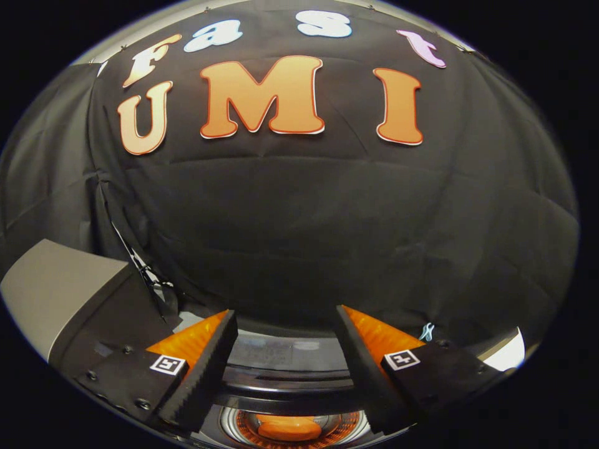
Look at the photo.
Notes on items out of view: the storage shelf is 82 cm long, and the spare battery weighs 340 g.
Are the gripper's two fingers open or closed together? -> Open, with a gap between them
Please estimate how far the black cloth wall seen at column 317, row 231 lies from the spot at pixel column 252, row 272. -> 12.0 inches
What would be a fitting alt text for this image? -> Fisheye view from a gripper facing a dark fabric backdrop with the words "Fast UMI" on it.
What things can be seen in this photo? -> A black cloth backdrop, colourful cut-out letters, a grey panel at the left, and two gripper fingers with orange parts and black-and-white markers.
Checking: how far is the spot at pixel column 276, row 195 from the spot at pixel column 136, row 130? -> 24.8 inches
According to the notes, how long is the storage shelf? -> 82 cm
